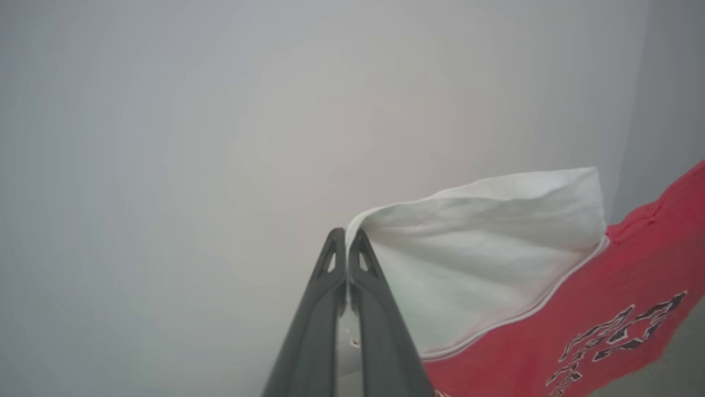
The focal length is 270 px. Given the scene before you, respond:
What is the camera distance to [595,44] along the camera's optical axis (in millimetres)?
454

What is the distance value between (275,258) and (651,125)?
847mm

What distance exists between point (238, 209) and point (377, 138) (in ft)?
0.918

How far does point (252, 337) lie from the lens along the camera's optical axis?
615 mm

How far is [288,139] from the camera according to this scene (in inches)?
17.73

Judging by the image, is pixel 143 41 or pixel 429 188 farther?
pixel 429 188

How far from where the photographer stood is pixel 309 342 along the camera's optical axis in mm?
61

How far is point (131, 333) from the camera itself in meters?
0.500

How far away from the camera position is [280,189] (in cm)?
48.4

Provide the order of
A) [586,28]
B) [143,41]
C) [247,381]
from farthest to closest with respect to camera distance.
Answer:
1. [247,381]
2. [586,28]
3. [143,41]

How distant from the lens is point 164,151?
0.428 metres

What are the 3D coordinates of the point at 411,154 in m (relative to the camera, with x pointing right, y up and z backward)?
(0.109, 0.103, -0.493)

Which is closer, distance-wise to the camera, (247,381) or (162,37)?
(162,37)

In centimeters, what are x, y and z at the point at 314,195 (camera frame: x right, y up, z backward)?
(-6.9, 2.9, -49.9)

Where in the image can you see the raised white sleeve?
(484,248)

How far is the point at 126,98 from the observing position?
0.387 metres

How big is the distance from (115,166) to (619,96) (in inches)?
36.54

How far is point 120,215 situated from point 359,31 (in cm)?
50.2
